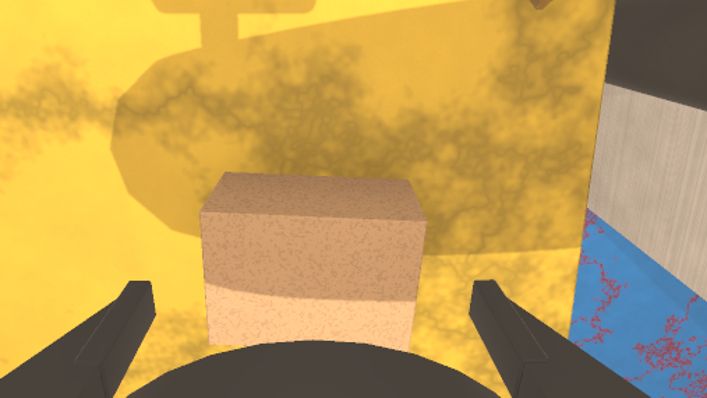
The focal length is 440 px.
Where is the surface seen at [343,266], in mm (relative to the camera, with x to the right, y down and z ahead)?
(-6, 35, 236)

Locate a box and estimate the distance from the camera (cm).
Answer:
[311, 259], 23.3 cm

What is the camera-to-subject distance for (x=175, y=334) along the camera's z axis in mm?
323

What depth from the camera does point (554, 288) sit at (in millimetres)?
320

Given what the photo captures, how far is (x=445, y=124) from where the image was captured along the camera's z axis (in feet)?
0.883

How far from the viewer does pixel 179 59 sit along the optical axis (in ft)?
0.806

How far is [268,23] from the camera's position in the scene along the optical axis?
0.241m

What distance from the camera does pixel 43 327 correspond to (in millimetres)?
316

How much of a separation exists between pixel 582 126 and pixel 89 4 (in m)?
0.290

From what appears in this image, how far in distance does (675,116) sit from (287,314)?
691mm

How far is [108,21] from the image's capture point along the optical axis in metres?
0.235

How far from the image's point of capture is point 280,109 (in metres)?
0.260

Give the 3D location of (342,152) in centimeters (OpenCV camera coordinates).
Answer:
(-0.7, -2.8, 27.3)

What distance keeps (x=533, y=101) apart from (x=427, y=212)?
91 mm

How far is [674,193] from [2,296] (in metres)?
0.833
